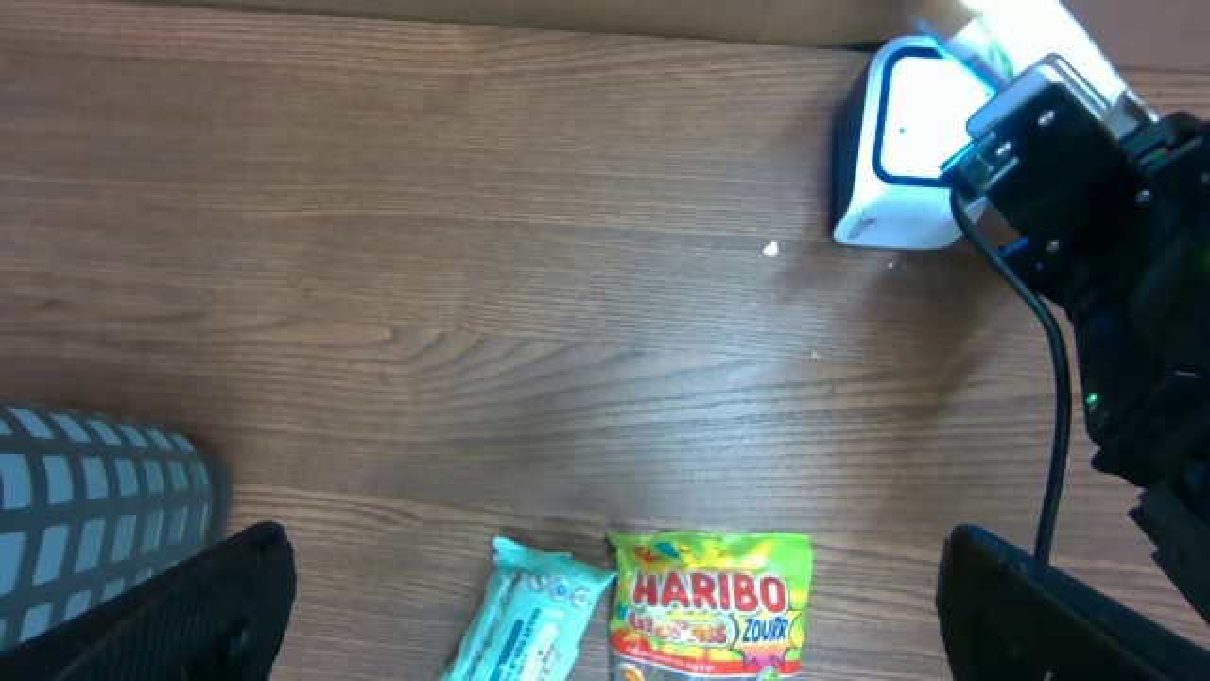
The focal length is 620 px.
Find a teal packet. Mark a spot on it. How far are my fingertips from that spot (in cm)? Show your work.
Where the fingertips would meet: pixel (601, 559), depth ≈ 9.5 cm
Teal packet: pixel (522, 636), depth ≈ 38.9 cm
Forward = object depth - fingertip depth = 38.9 - 9.5 = 29.4 cm
Right of the fingertips ≈ -5.3 cm
Down from the fingertips ≈ 15.4 cm
Distance = √(forward² + right² + down²) = √(29.4² + (-5.3)² + 15.4²) = 33.6 cm
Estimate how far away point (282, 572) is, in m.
0.092
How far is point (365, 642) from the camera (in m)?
0.425
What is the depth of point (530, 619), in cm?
39.1
